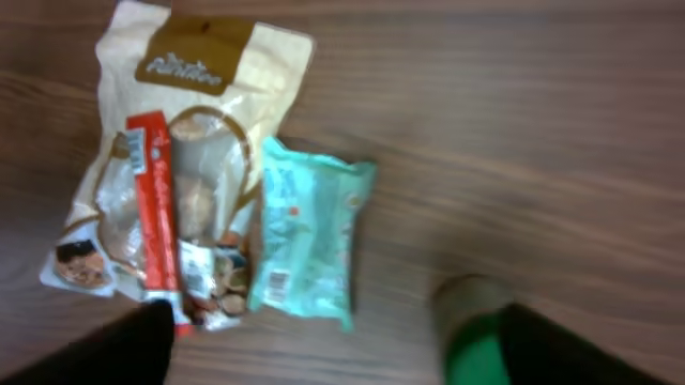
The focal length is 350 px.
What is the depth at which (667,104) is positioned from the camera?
0.215 meters

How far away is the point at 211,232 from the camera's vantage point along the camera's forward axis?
0.246 metres

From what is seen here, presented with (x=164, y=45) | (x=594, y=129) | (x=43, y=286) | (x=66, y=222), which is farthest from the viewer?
(x=43, y=286)

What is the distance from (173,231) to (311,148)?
11.3 cm

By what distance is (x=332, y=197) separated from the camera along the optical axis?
222 millimetres

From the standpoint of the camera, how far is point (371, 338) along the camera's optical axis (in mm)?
260

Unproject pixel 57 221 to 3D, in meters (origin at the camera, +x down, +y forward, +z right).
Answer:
(0.026, 0.293, -0.240)

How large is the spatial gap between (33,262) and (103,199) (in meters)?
0.113

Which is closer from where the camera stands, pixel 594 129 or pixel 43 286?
pixel 594 129

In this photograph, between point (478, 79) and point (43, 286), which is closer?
point (478, 79)

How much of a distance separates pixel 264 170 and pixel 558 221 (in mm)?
202

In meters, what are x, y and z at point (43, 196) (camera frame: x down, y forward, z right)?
(0.005, 0.292, -0.252)

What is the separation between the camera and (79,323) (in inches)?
11.80

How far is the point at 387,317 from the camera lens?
25.6cm

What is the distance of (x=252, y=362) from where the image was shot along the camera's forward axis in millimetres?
277

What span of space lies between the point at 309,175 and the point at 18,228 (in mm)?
275

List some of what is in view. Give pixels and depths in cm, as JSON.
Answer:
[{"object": "teal packet", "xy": [310, 241], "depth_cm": 23.3}, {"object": "green-lidded jar", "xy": [483, 342], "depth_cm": 16.8}]

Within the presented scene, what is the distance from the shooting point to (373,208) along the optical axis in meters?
0.250
